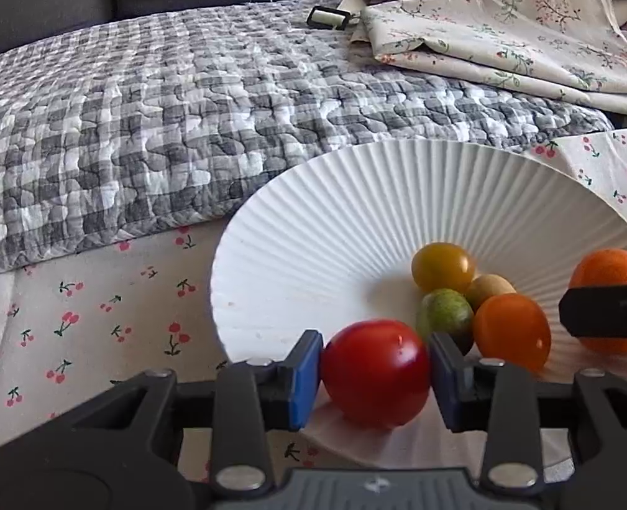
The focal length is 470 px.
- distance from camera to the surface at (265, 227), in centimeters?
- Around 23.9 centimeters.
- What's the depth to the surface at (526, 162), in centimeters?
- Maybe 26.1 centimeters.
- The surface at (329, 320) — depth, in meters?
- Its depth is about 0.217 meters.
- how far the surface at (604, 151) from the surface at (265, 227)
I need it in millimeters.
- The distance is about 273 millimeters.
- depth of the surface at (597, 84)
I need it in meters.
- I'd estimate 0.346 meters.
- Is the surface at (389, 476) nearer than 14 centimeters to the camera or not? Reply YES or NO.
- YES
